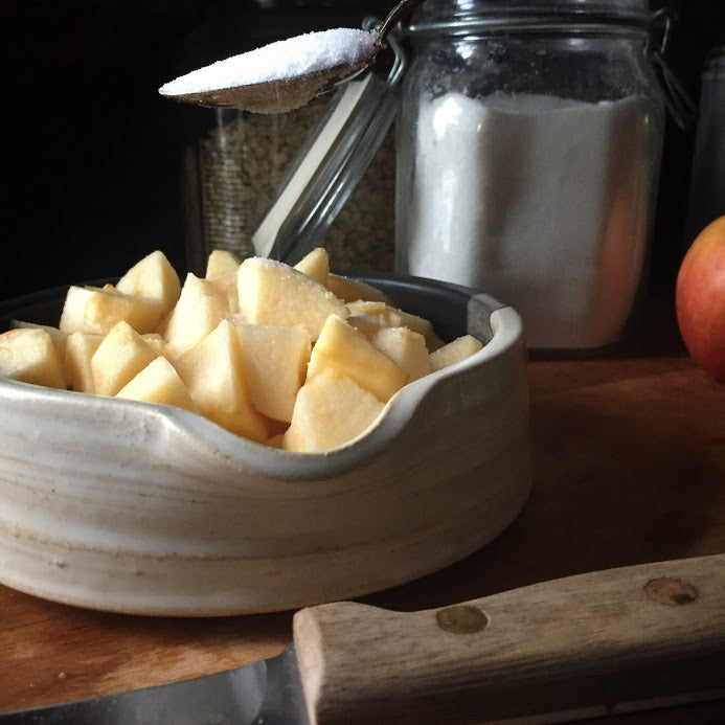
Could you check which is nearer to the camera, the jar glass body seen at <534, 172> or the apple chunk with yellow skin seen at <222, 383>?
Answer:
Looks like the apple chunk with yellow skin.
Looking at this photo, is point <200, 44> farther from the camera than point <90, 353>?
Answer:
Yep
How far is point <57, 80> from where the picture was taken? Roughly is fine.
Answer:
Close to 47 cm.
